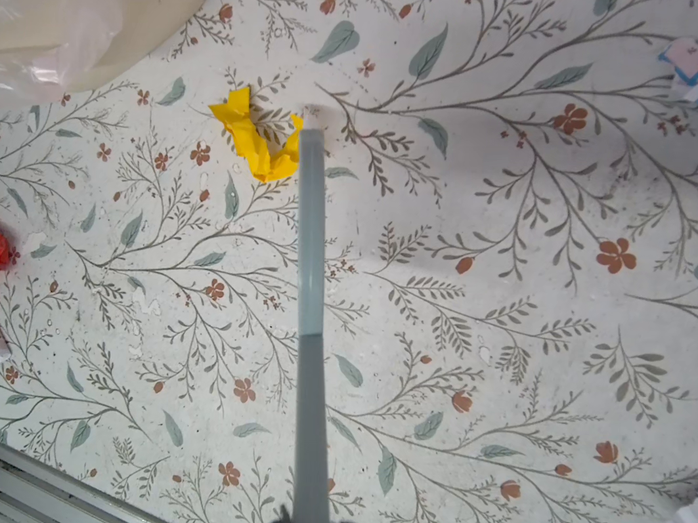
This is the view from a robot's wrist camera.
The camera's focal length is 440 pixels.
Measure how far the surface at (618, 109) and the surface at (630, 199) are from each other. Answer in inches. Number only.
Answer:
1.8
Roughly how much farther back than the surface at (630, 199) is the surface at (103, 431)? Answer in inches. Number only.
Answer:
3.7
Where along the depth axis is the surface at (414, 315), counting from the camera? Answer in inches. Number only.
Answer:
11.2
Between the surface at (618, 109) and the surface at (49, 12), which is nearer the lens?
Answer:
surface at (49, 12)
